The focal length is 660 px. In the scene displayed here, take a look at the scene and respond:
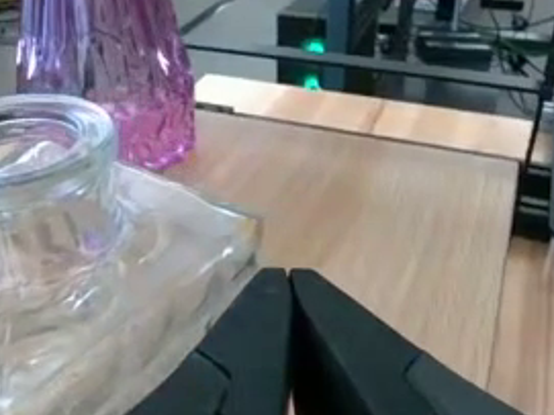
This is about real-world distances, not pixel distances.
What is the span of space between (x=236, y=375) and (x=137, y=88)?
188 millimetres

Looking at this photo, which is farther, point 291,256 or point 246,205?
point 246,205

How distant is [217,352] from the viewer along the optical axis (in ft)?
0.243

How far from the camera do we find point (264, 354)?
75 mm

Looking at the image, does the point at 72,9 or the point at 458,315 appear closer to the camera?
the point at 458,315

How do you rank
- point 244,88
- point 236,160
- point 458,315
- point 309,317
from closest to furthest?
point 309,317 → point 458,315 → point 236,160 → point 244,88

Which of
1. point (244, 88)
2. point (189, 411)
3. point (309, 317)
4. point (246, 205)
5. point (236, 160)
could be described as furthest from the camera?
point (244, 88)

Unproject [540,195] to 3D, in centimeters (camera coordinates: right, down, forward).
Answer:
(18.8, -0.9, 48.7)

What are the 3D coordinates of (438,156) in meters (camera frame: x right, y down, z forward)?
(0.063, -0.020, 0.265)

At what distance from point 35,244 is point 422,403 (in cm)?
6.8

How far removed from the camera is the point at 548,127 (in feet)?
1.857

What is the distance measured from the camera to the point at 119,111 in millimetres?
237

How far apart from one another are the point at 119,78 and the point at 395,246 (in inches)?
4.43

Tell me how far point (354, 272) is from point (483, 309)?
0.124 feet

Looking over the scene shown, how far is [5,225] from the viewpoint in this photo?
4.05 inches

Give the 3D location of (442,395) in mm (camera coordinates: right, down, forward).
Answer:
(16, 18, 67)

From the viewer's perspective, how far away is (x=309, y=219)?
0.227 meters

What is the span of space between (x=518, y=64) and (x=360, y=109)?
6.826 feet

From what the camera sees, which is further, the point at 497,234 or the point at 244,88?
the point at 244,88

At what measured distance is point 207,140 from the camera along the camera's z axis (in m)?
0.274

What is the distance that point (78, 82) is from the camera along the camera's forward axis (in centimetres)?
22.6

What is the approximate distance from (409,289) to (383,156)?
3.14 inches

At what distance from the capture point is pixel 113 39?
0.228 m
